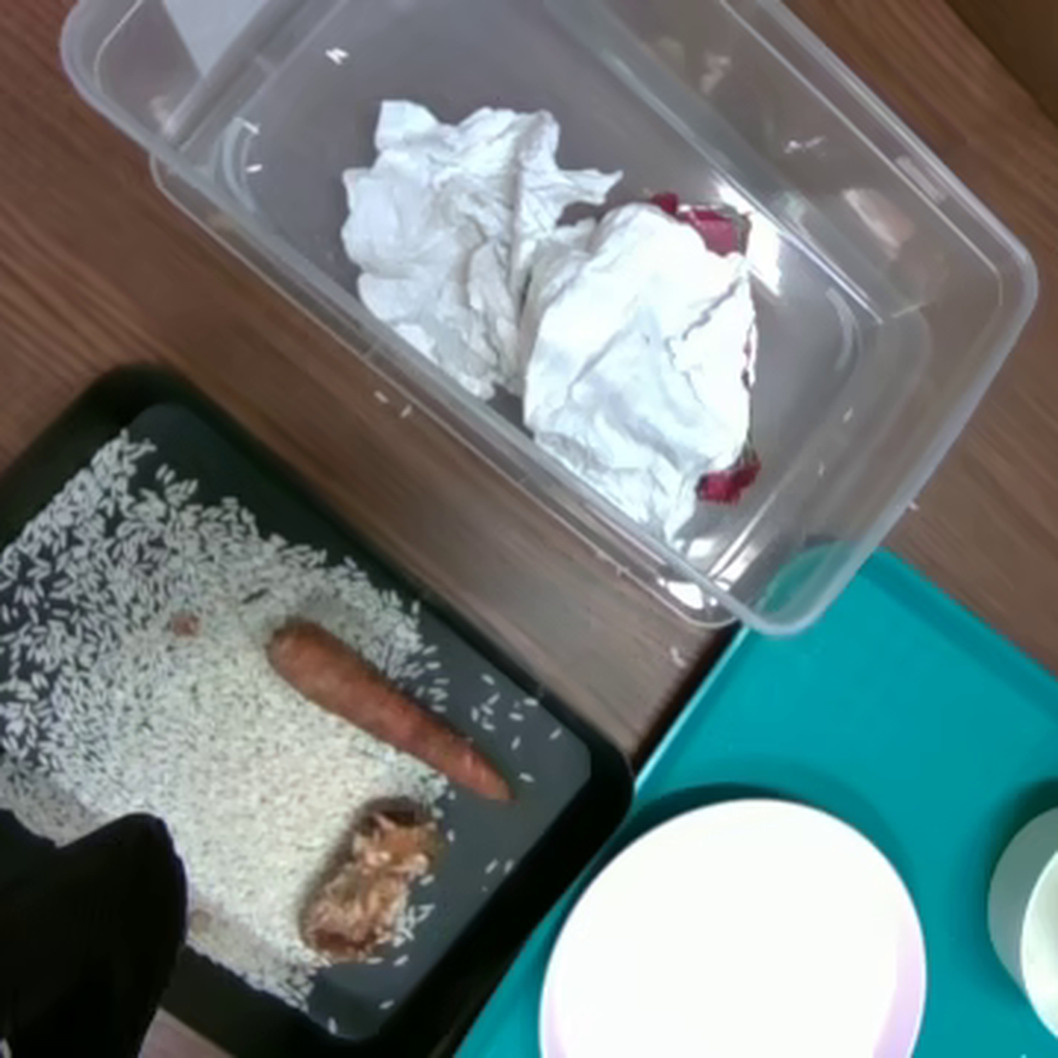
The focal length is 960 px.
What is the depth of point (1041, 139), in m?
0.493
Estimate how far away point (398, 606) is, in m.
0.413
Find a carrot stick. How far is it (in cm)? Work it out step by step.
Location: (321, 665)
Endpoints: (275, 632), (501, 801)
Span in the image = √((501 - 275)² + (801 - 632)²) = 282 px
True span ≈ 12.0 cm
Distance from the camera = focal length × true span / span in the image = 960 × 12.0 / 282 = 40.9 cm
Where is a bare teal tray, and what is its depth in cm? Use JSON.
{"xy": [889, 718], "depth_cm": 47.4}
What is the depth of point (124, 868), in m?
0.085
